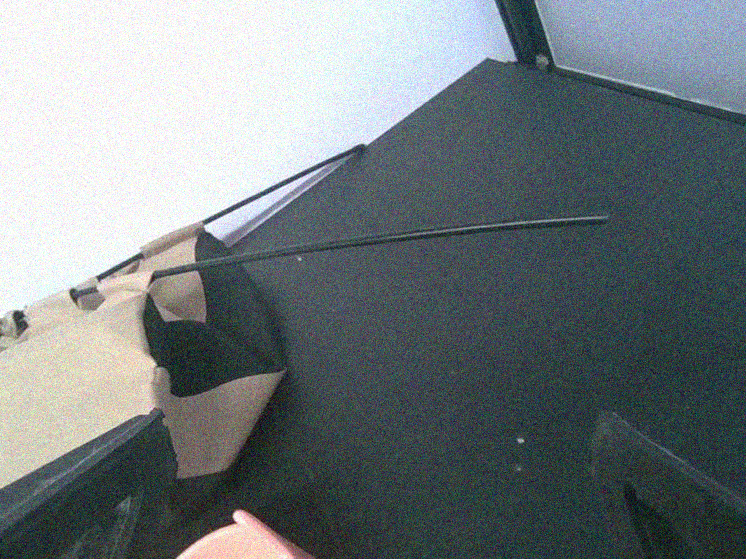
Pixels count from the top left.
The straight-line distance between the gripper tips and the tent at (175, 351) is 9.6 in.
